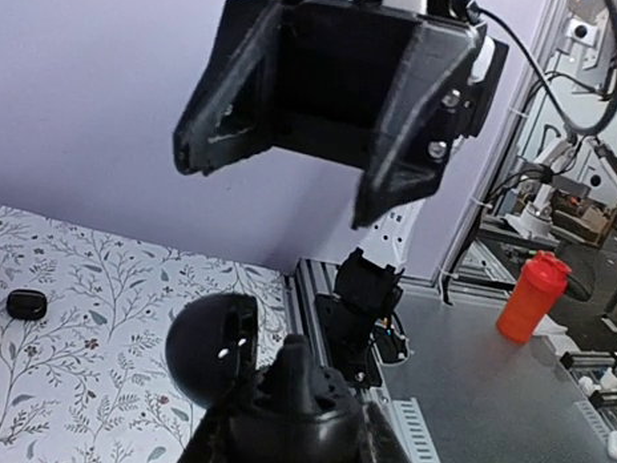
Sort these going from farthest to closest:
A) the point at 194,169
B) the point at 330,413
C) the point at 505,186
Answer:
the point at 505,186 → the point at 194,169 → the point at 330,413

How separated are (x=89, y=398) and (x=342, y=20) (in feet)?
1.463

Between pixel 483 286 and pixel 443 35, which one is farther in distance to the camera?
pixel 483 286

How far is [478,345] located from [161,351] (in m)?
0.529

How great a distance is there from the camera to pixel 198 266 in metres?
0.717

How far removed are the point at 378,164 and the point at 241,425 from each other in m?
0.078

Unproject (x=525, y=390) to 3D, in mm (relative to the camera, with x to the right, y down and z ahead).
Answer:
(357, 267, 663)

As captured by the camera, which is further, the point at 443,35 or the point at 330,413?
the point at 443,35

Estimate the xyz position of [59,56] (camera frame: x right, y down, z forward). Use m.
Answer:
(-0.401, -0.274, 0.612)

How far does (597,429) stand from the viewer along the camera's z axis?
0.605 meters

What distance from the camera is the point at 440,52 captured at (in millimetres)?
142

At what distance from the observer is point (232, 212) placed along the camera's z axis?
2.534 feet

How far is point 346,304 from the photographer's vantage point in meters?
0.603

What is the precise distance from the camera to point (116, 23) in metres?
0.603

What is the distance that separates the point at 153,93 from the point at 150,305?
1.074ft

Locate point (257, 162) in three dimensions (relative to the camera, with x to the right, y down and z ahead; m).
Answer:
(-0.084, -0.112, 0.737)

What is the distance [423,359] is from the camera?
0.672m

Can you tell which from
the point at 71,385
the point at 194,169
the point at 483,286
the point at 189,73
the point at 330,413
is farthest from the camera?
the point at 483,286

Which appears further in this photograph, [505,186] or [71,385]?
[505,186]

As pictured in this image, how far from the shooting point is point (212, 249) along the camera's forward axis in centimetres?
79.9

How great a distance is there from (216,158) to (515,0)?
728mm

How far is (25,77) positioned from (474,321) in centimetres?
91.4

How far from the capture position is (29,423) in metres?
0.366
